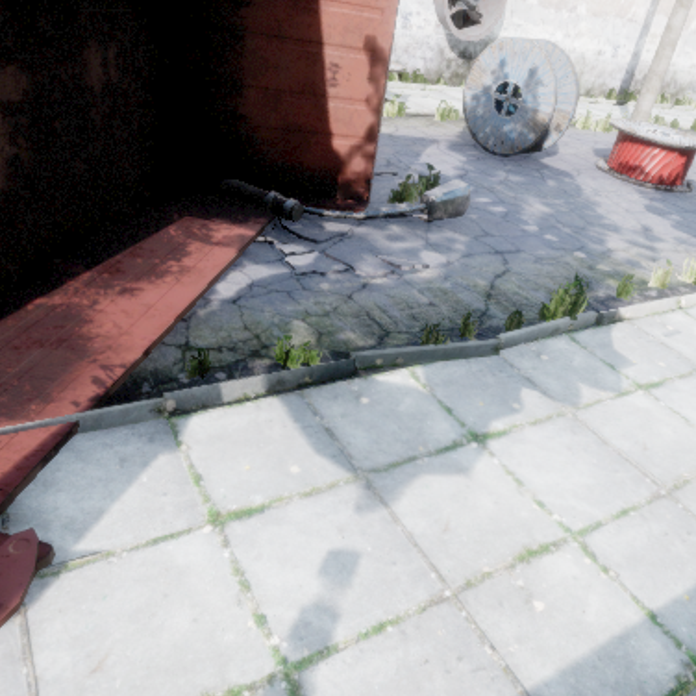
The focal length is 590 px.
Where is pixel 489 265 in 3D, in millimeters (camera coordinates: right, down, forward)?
(1763, -994, 7253)

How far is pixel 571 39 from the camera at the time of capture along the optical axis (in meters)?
19.9

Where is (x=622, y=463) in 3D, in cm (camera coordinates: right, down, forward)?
(211, 89, 435)

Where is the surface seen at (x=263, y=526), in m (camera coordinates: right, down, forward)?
(-0.49, 1.06, 3.47)

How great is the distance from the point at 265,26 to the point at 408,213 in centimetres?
276

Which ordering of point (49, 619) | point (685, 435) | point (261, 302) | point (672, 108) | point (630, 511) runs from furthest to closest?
point (672, 108), point (261, 302), point (685, 435), point (630, 511), point (49, 619)

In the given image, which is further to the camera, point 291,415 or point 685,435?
point 685,435

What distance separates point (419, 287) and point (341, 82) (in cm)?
280

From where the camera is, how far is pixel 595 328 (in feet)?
20.3

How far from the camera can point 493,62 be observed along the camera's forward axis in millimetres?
11602

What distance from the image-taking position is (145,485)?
360cm

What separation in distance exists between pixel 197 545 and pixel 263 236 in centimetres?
437

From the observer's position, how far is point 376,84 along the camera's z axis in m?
7.44

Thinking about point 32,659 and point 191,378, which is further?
point 191,378

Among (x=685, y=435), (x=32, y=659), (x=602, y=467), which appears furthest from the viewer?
(x=685, y=435)

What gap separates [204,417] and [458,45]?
1734cm

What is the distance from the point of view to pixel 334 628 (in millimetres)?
2964

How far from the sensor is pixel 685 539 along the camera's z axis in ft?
12.3

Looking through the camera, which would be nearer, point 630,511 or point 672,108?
point 630,511

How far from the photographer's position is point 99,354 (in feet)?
14.7

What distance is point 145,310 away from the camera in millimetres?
5098

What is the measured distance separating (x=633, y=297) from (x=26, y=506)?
21.7 ft

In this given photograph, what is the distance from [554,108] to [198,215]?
7393 millimetres
